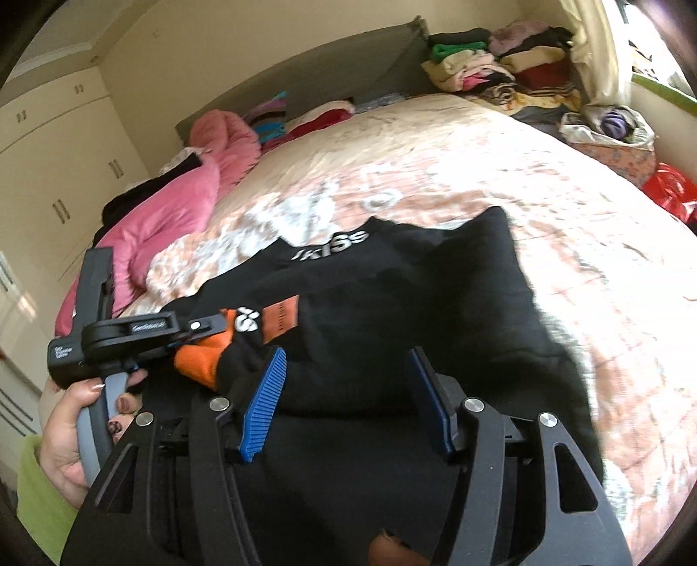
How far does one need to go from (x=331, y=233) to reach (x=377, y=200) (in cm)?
9.1

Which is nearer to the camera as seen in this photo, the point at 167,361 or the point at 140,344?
the point at 140,344

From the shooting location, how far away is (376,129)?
85.7cm

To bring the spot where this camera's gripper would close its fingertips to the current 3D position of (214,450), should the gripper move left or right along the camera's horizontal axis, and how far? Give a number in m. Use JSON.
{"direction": "left", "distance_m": 0.035}

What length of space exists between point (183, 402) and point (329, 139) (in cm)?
110.4

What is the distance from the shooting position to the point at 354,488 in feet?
0.382

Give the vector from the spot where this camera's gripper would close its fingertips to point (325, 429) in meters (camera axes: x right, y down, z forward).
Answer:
(-0.015, 0.057, 0.026)

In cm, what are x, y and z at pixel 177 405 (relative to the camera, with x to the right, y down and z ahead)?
(-16.5, 11.6, 20.4)

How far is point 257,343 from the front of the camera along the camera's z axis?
228 millimetres

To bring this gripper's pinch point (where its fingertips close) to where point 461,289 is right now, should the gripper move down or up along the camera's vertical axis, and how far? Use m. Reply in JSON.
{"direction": "up", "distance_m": 0.034}

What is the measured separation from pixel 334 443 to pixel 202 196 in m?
0.763

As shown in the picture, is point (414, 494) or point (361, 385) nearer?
point (414, 494)

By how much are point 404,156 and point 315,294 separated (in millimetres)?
433

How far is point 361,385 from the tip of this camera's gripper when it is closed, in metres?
0.050

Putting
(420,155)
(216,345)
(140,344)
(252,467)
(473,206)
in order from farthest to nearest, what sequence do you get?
(420,155), (473,206), (216,345), (140,344), (252,467)

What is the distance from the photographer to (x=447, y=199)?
322 mm

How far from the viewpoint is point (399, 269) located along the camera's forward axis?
23.5cm

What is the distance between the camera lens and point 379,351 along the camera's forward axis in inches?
7.46

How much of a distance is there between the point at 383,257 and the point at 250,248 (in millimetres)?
250

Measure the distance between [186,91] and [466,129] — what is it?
7.788 ft

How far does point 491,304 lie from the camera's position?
0.159 m

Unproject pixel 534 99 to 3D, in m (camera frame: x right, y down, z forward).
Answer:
(0.999, -0.987, 0.883)

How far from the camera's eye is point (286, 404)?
171 mm

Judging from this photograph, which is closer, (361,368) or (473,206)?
(361,368)

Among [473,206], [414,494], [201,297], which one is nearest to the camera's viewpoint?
[414,494]

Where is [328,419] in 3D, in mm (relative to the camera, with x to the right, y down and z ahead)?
(-12, 88, 161)

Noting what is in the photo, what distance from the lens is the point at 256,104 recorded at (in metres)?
1.520
